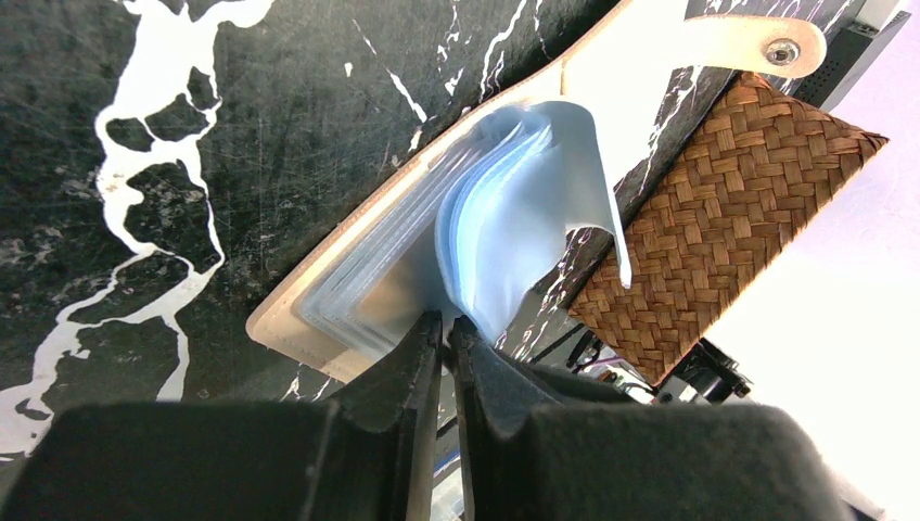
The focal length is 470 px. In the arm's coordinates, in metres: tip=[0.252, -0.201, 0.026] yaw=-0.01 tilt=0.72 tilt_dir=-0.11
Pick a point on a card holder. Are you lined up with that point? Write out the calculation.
Card holder: pixel (326, 314)
Going straight down, the gripper lands at: (412, 288)
Gap right in the picture ≈ -0.031 m
Gap up in the picture ≈ 0.025 m, ignoring height (the point only appears below the landing spot because of the viewpoint)
Picture right, in the arm's axes = (cos(yaw), sin(yaw)) = (cos(-0.01), sin(-0.01)) = (1.000, -0.010)
Picture up, in the arm's axes = (-sin(yaw), cos(yaw)) = (0.010, 1.000)
Move = gap right × picture right + gap up × picture up = -0.031 × (1.000, -0.010) + 0.025 × (0.010, 1.000) = (-0.031, 0.025) m
New position = tip + move = (0.252, -0.201) + (-0.031, 0.025) = (0.221, -0.176) m
Distance to move = √((-0.031)² + 0.025²) = 0.040 m
Lined up (within 0.02 m)? 0.040 ≥ 0.02, so no
